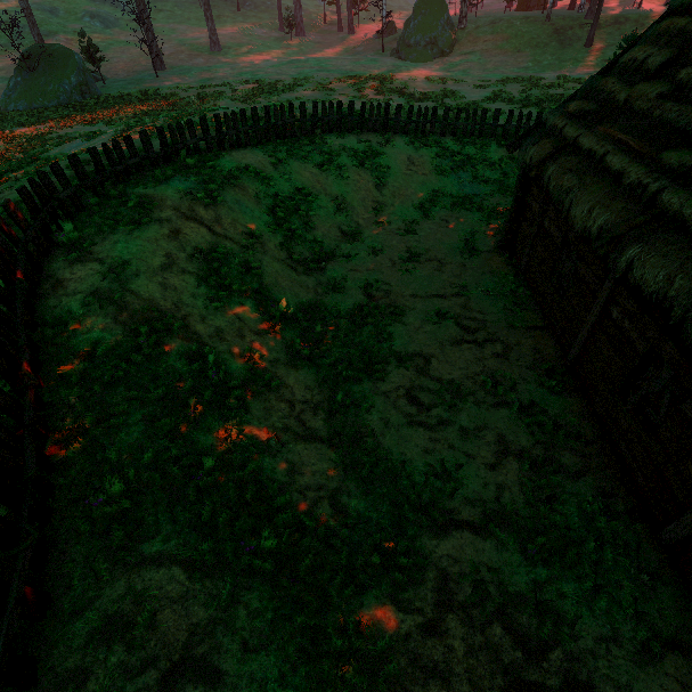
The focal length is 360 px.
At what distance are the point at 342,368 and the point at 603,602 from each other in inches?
242

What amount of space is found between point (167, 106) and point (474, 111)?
21.4 metres

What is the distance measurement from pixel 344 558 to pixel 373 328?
5.97m

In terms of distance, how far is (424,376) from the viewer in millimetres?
8771

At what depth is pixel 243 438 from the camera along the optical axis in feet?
21.8

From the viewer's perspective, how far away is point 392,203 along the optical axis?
51.0 ft

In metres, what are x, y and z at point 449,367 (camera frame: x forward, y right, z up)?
(8.94, 2.56, -0.53)

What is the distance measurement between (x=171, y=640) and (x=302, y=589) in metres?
1.61

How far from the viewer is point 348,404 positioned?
8077mm

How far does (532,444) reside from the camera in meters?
7.32

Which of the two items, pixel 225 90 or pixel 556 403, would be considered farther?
pixel 225 90

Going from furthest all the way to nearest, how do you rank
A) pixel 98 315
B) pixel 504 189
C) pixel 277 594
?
pixel 504 189
pixel 98 315
pixel 277 594

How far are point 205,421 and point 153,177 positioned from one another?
327 inches

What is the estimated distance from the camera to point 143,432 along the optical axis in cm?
607

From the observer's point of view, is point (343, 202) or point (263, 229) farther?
point (343, 202)

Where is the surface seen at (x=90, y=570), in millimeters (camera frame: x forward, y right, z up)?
(4496, -3107, -2736)

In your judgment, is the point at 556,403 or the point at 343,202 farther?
the point at 343,202

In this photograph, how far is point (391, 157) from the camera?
16.9 metres

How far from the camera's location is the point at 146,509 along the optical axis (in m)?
5.27

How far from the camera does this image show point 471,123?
1809 centimetres

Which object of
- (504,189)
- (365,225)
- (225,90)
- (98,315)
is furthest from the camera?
(225,90)

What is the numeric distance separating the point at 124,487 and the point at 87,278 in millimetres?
5157

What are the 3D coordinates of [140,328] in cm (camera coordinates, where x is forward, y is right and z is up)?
(705, -393, 33)
